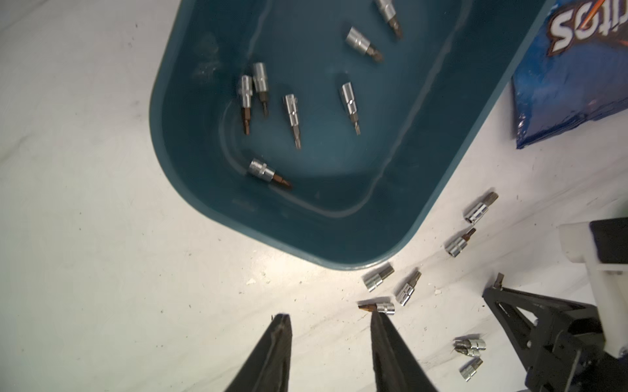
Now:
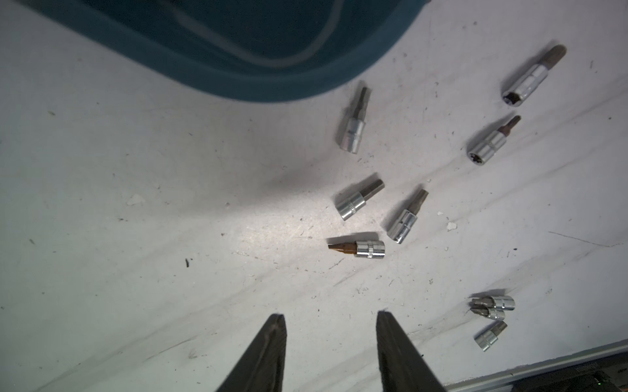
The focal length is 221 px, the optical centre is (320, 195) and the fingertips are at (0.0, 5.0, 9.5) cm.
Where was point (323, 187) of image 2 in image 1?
[357, 271]
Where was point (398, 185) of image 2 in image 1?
[402, 268]
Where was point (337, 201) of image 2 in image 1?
[365, 279]
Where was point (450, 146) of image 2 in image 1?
[434, 245]
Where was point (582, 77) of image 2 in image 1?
[512, 204]
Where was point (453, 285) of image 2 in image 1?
[441, 331]
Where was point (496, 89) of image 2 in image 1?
[459, 213]
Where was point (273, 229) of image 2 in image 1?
[325, 296]
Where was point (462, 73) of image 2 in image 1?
[438, 207]
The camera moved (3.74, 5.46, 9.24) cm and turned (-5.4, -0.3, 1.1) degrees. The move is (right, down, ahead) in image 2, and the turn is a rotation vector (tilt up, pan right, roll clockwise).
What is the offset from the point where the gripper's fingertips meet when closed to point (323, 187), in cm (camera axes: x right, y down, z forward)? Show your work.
In image 1: (357, 271)
Lens distortion: small, but non-square pixels can throw off triangulation
Depth by eye ≈ 13.6 cm
Right of the camera = (x − centre x) × depth ÷ focal length = (323 − 320) × 13.6 ÷ 221 = 0.2 cm
Down from the camera = (y − centre y) × depth ÷ focal length = (187 − 195) × 13.6 ÷ 221 = -0.5 cm
From the fingertips = (right, down, depth) − fingertips = (0.2, -0.5, 13.6) − (0.0, 5.0, 9.5) = (0.2, -5.5, 4.1) cm
Between the fingers? no
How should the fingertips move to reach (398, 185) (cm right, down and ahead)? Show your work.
In image 1: (402, 268)
Lens distortion: small, but non-square pixels can throw off triangulation
Depth by eye ≈ 14.5 cm
Right of the camera = (x − centre x) × depth ÷ focal length = (398 − 320) × 14.5 ÷ 221 = 5.1 cm
Down from the camera = (y − centre y) × depth ÷ focal length = (185 − 195) × 14.5 ÷ 221 = -0.7 cm
From the fingertips = (right, down, depth) − fingertips = (5.1, -0.7, 14.5) − (0.0, 5.0, 9.5) = (5.1, -5.7, 5.0) cm
Between the fingers? no
